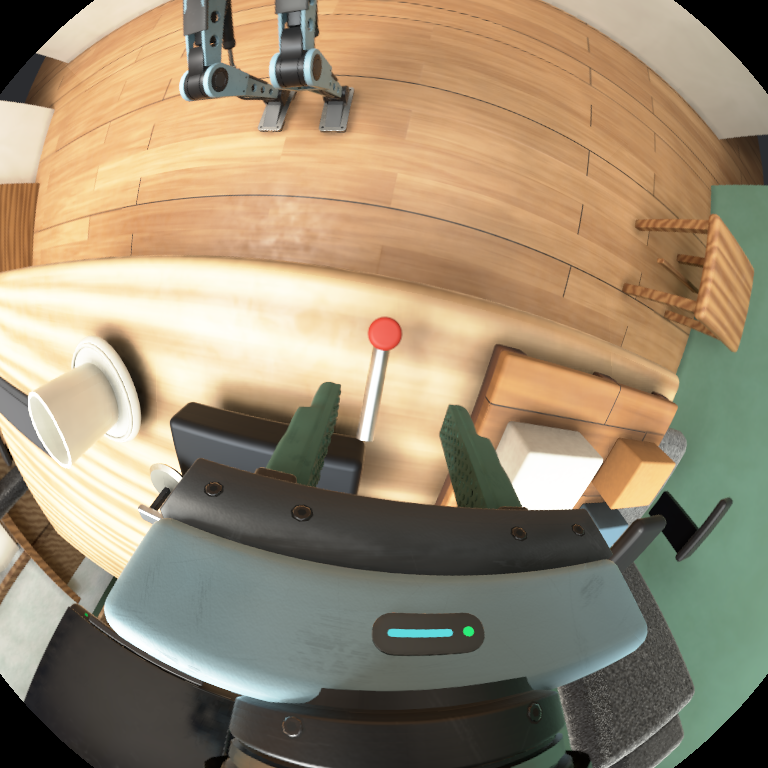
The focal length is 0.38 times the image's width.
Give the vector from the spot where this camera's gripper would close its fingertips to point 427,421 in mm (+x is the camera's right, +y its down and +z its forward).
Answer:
(35, 20, 110)

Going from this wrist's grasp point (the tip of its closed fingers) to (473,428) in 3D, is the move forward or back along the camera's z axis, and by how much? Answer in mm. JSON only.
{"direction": "back", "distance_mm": 22}

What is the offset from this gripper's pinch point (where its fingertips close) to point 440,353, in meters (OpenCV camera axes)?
(0.042, -0.039, 0.083)

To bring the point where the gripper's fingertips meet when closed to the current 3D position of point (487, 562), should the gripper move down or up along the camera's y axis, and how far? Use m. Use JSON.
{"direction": "down", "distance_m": 0.023}

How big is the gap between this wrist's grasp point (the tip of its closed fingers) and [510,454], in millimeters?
108

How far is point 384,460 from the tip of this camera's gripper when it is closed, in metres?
0.142

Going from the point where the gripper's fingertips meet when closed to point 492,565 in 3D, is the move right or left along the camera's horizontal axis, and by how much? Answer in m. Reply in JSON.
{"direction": "right", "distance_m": 0.018}

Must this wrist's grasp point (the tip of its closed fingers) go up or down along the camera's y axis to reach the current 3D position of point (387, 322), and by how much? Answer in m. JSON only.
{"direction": "up", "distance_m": 0.053}

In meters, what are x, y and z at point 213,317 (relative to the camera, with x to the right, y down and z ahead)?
(-0.152, -0.059, 0.223)

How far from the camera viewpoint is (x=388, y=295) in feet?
0.713

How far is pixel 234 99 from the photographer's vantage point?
60.3 centimetres

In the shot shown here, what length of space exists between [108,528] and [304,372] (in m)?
0.713

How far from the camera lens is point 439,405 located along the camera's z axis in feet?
0.836

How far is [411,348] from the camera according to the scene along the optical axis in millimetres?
234

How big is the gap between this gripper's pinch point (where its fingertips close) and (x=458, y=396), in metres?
0.117

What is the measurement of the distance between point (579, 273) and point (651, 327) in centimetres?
54.2

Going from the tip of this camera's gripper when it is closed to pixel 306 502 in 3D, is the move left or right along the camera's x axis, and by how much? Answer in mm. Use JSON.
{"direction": "left", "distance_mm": 21}

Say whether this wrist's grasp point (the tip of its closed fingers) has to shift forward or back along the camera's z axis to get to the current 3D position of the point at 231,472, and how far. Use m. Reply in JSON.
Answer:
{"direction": "back", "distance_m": 0.093}

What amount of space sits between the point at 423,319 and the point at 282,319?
0.376 ft

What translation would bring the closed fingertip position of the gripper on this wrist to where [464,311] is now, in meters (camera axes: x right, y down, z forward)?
(0.060, -0.072, 0.069)
